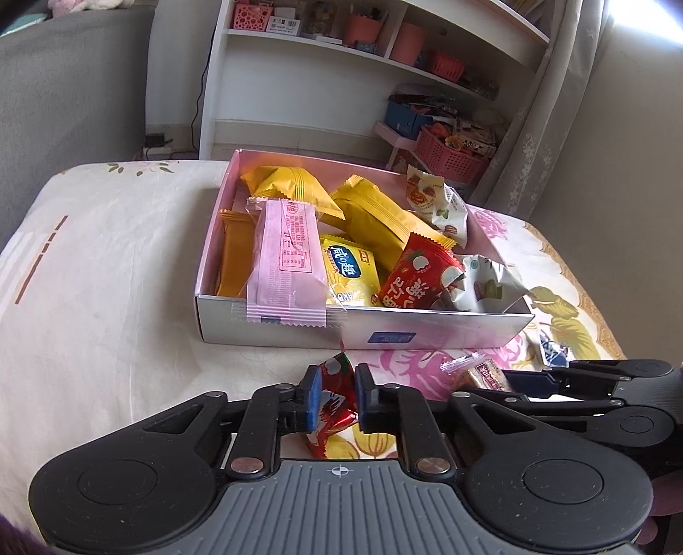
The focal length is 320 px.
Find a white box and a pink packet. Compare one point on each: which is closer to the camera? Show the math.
White box: pixel (283, 25), depth ≈ 67.4 cm
Pink packet: pixel (288, 280), depth ≈ 15.8 cm
Compare the depths: 15.8 < 67.4
Closer to the camera: pink packet
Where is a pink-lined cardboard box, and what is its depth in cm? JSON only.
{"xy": [359, 326], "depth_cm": 19.9}
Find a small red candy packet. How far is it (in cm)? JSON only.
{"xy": [425, 268], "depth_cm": 21.1}
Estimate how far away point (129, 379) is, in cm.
16.0
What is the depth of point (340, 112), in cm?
109.1
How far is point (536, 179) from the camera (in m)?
0.82
